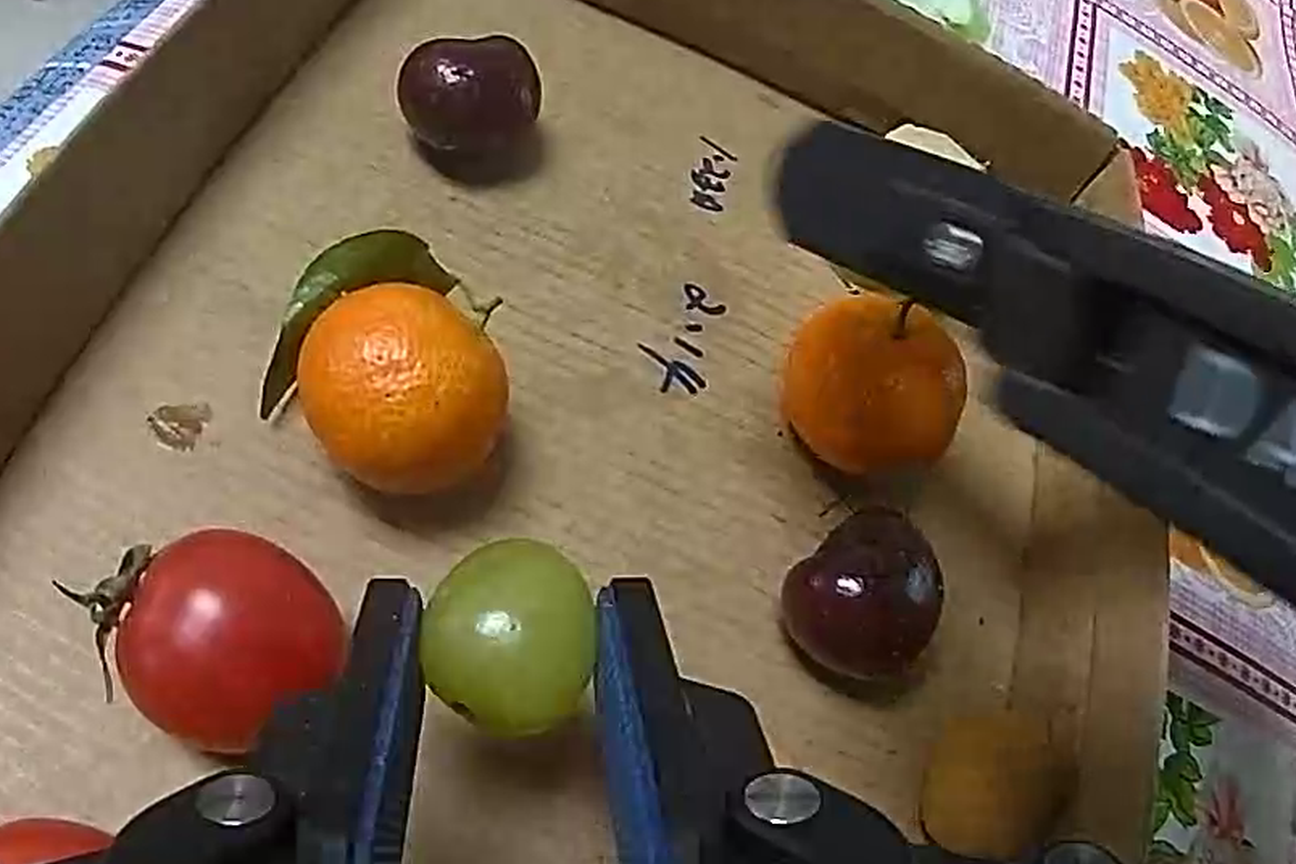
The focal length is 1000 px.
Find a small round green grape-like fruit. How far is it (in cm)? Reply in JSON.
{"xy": [505, 631], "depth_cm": 11.5}
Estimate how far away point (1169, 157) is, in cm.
27.8
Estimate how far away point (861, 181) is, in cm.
12.6
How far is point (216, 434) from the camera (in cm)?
17.0
